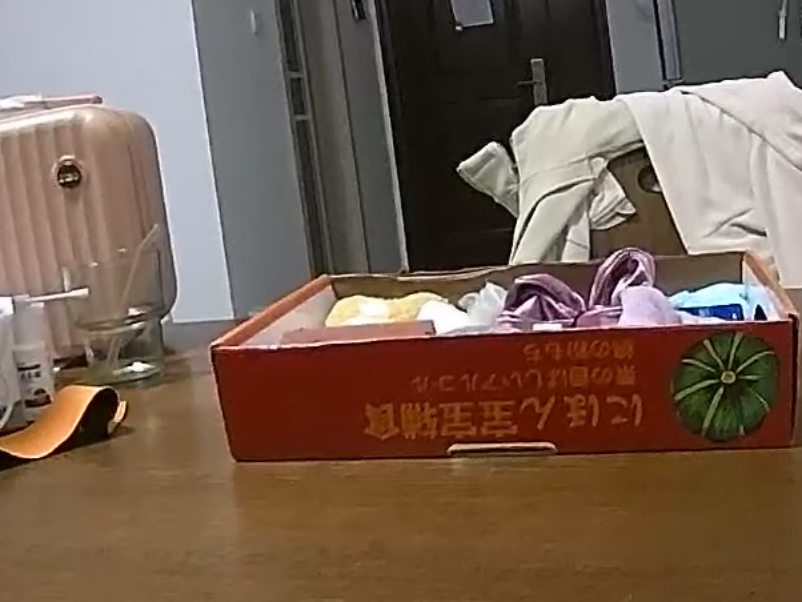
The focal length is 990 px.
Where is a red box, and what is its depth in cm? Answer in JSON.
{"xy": [614, 388], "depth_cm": 50.4}
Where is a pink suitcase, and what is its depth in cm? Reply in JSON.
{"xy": [15, 191], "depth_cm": 86.2}
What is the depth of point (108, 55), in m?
3.069
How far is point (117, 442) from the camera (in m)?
0.657
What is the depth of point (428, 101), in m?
4.963
